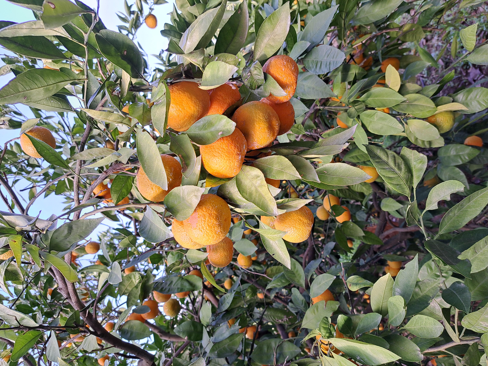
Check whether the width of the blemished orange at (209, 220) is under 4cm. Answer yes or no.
No.

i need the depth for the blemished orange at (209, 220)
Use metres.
About 0.475m.

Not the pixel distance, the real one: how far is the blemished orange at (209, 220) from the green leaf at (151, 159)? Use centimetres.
About 11.8cm.

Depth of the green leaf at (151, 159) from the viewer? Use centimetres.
About 42.0cm.

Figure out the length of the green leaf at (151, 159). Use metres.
About 0.080m.

